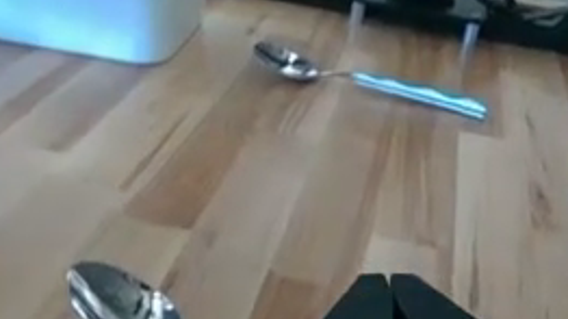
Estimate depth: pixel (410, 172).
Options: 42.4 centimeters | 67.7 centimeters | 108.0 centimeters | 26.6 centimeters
42.4 centimeters
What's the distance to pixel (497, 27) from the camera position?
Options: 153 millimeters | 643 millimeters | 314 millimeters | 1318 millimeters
643 millimeters
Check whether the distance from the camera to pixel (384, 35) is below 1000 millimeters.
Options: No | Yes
Yes
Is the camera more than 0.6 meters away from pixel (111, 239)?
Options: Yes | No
No
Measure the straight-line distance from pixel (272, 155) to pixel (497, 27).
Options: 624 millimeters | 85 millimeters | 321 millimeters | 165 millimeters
321 millimeters
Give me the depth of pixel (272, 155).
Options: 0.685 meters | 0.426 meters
0.426 meters
